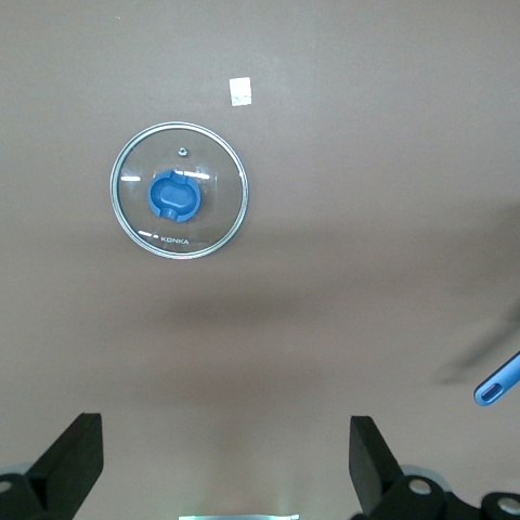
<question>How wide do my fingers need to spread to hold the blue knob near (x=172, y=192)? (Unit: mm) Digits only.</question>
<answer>63</answer>
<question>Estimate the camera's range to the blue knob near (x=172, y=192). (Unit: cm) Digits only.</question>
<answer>49.7</answer>
